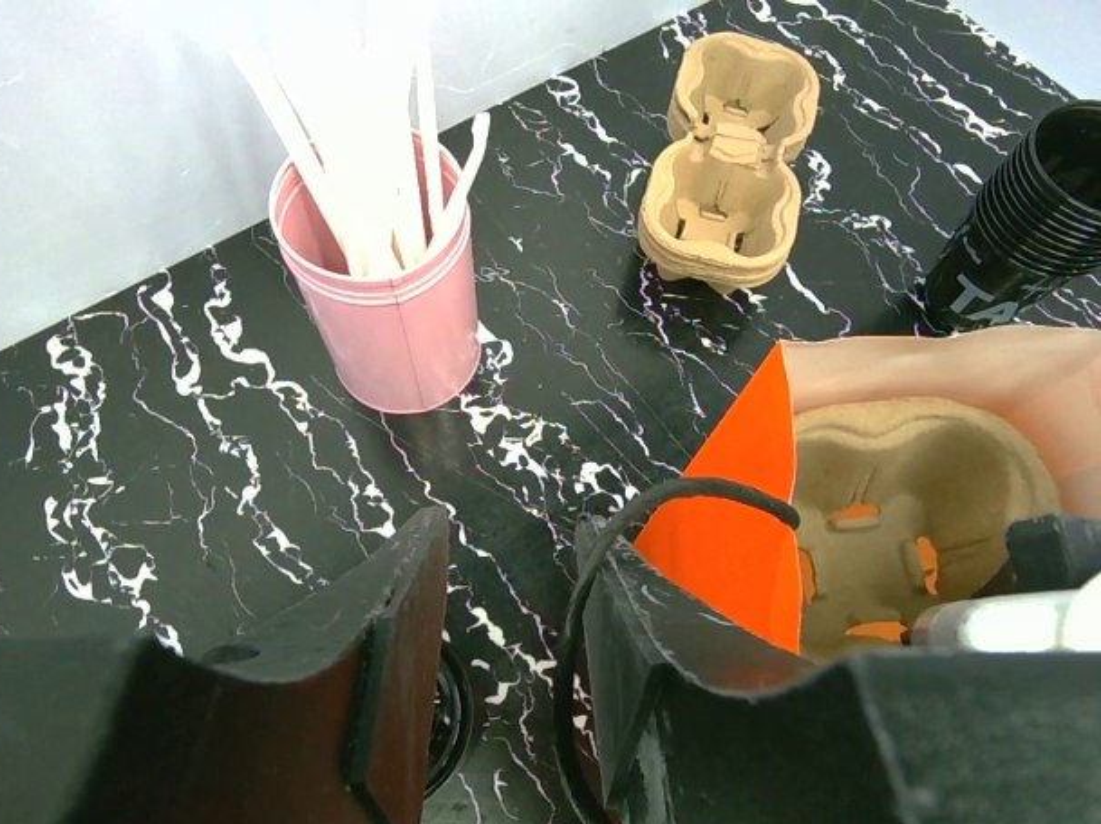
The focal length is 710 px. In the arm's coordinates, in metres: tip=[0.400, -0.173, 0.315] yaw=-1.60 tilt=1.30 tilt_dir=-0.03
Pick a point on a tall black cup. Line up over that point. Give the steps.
Tall black cup: pixel (1031, 234)
Going straight down, the gripper lands at: (511, 685)
Gap right in the image: about 0.307 m
Gap up in the image: about 0.248 m
Image right, in the arm's axes = (cos(yaw), sin(yaw)) = (cos(-1.60), sin(-1.60)) = (-0.029, -1.000)
Image up, in the arm's axes = (-sin(yaw), cos(yaw)) = (1.000, -0.029)
Move = gap right * image right + gap up * image up = 0.307 * (-0.029, -1.000) + 0.248 * (1.000, -0.029) = (0.239, -0.314) m
Goal = tip + move = (0.400, -0.173) + (0.239, -0.314) = (0.639, -0.487) m
Distance to move = sqrt(0.239^2 + (-0.314)^2) = 0.395 m
Lined up before moving (within 0.02 m)? 0.395 >= 0.02, so no
